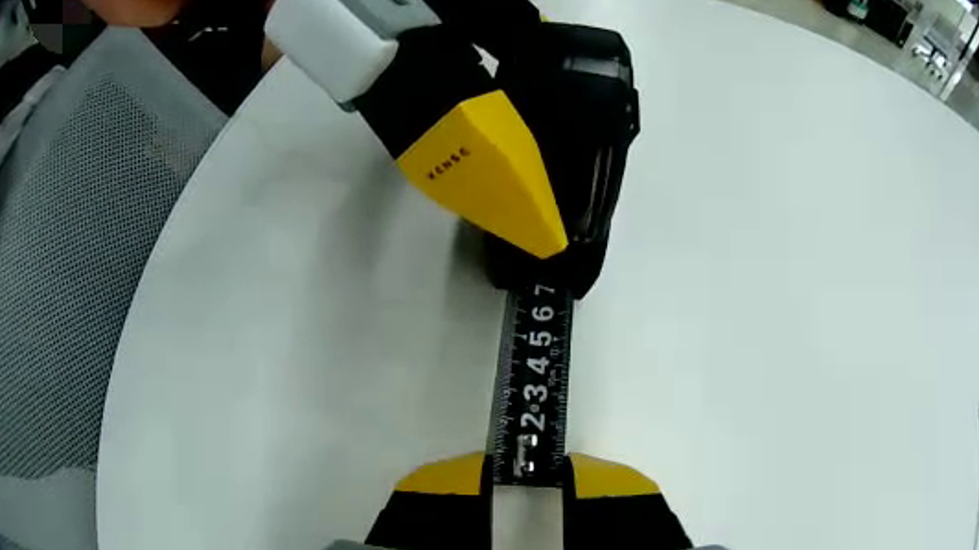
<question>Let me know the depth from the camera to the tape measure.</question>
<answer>117mm</answer>
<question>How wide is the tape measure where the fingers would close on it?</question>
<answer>24mm</answer>
